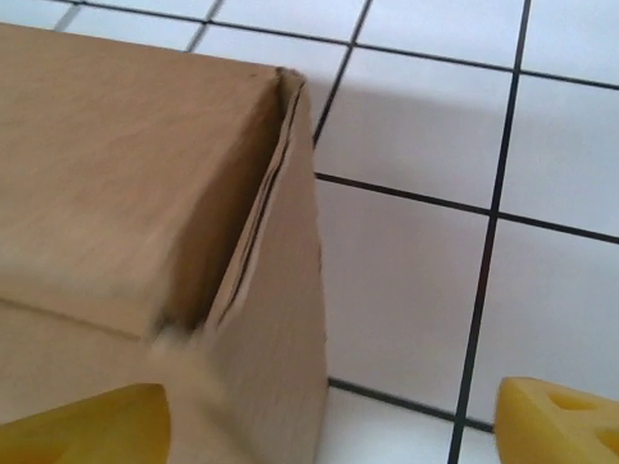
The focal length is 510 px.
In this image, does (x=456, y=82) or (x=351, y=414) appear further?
(x=456, y=82)

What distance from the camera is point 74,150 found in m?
0.076

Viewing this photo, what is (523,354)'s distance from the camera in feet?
0.702

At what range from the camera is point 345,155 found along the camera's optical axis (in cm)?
27.2

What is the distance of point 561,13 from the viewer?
12.20 inches

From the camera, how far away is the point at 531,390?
0.268ft

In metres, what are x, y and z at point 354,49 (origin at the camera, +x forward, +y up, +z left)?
(0.309, 0.113, -0.028)

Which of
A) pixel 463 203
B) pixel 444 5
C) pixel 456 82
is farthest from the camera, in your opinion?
pixel 444 5

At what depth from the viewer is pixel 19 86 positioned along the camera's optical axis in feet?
0.278

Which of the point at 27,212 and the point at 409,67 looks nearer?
the point at 27,212

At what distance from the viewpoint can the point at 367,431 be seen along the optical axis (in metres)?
0.205

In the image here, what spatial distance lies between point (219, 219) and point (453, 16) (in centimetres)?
29.5

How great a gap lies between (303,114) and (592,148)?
228 mm

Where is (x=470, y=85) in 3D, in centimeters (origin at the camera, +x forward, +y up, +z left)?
(28.8, 8.5, -9.3)

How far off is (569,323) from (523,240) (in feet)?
0.142

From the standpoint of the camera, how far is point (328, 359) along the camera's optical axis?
0.220m

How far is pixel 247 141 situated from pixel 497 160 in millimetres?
214
